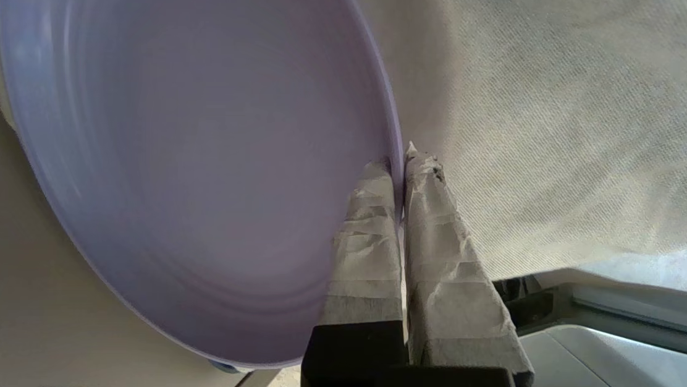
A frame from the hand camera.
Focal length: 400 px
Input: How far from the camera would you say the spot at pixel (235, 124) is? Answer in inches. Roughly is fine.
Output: Around 7in.
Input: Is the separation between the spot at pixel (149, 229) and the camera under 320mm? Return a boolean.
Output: true
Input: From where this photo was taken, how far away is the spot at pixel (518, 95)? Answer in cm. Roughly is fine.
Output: Approximately 11cm.
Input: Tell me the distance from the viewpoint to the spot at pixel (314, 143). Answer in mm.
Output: It's 170mm away.
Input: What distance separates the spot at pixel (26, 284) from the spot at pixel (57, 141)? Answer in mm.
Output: Roughly 81mm.
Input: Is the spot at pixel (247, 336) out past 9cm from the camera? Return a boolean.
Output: true
